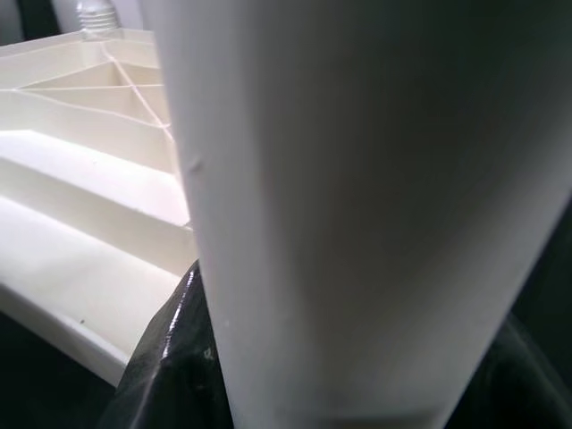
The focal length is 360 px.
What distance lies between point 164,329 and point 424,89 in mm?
55

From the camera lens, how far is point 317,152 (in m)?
0.05

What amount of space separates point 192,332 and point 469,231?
4.6 cm

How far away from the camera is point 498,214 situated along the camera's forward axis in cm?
5.3

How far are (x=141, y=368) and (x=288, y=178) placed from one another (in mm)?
39

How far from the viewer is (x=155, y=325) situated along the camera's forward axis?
6.4cm

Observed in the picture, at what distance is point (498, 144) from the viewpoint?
0.156 ft

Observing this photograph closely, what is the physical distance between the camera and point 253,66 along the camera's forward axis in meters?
0.05

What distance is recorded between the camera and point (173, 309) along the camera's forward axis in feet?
0.21

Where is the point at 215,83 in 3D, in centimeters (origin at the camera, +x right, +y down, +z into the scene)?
(-1.0, -1.8, 5.1)

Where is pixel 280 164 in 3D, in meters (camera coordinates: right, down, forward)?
(-0.001, -0.006, 0.051)

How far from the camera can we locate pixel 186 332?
0.199 ft

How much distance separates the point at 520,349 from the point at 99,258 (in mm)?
198

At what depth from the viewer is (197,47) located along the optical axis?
0.05m

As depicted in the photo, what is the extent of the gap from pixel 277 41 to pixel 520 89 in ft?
0.10

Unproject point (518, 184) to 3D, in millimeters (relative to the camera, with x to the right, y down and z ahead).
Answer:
(34, -4, 53)

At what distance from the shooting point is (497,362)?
0.203 ft
